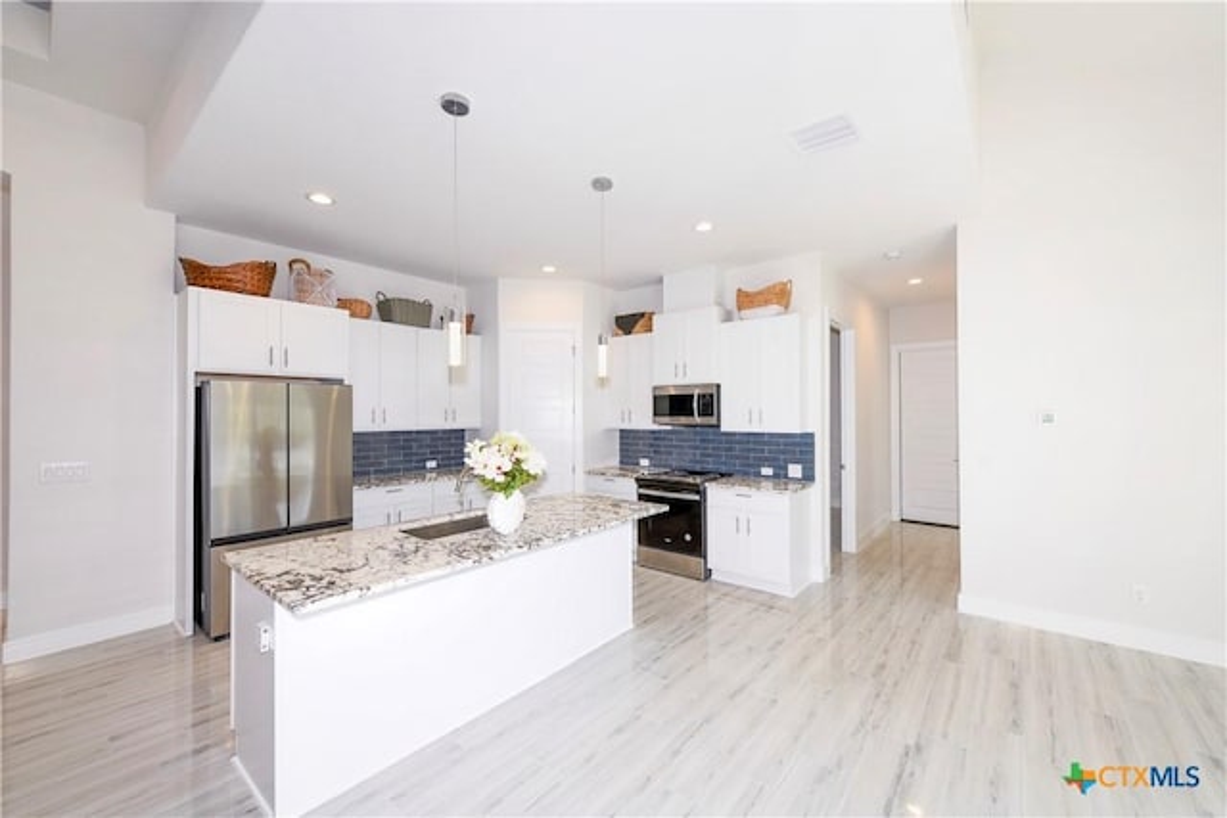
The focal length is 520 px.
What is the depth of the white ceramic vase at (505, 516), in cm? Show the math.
Opposite edges: (503, 493), (503, 536)
Physical size ~ 21.3 cm
Size in pixels = 536 - 493 = 43 px
Distance = focal length * physical size / size in pixels = 520 * 21.3 / 43 = 257.6 cm
